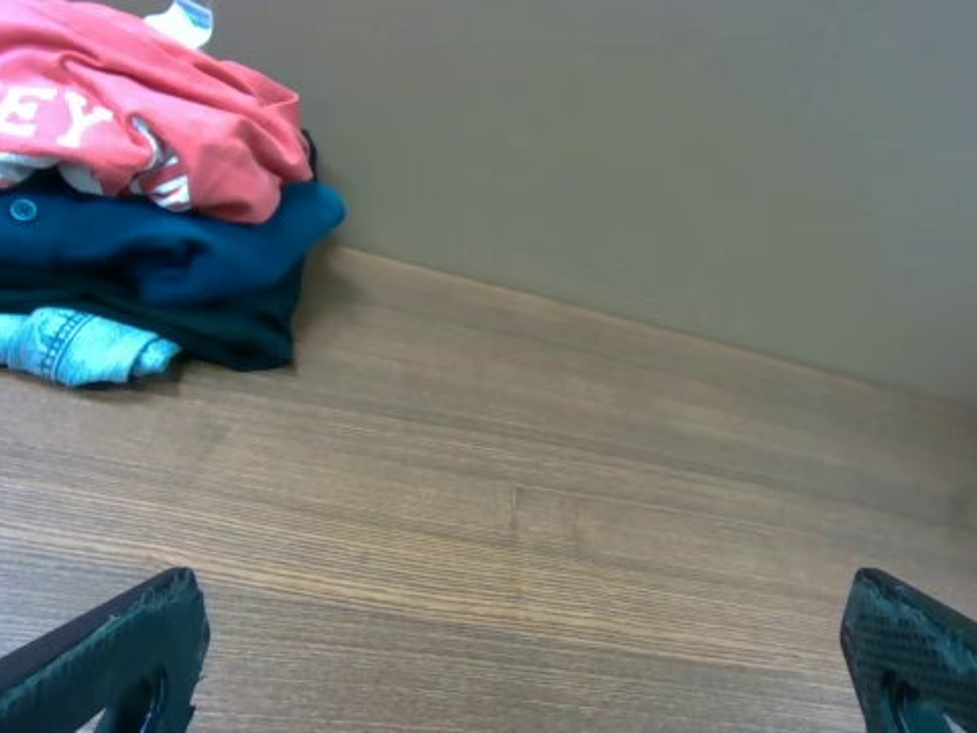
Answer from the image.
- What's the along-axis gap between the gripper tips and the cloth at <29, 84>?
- 30.4 cm
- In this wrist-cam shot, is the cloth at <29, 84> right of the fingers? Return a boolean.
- False
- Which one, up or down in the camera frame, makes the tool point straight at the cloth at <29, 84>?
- Up
